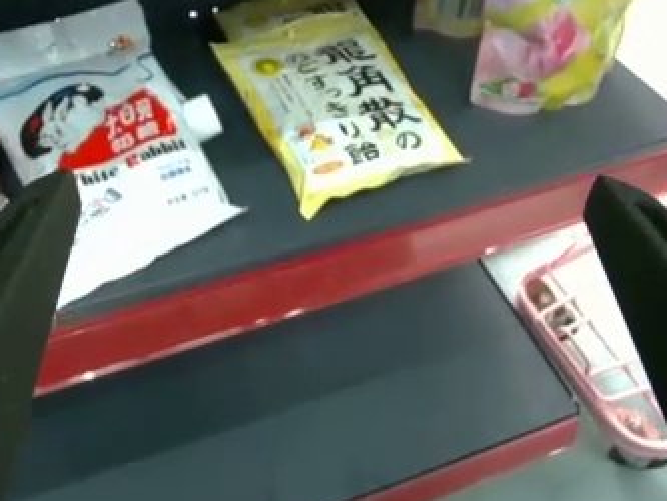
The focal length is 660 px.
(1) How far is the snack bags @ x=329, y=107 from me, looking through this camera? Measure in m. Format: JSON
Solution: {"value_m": 0.483}
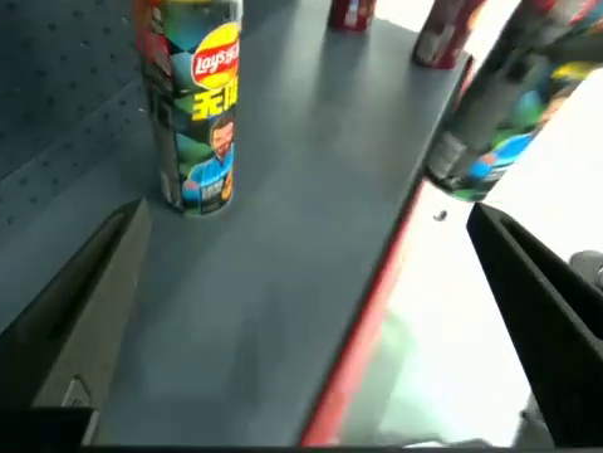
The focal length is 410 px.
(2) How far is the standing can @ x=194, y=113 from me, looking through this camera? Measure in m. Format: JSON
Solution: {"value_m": 0.277}
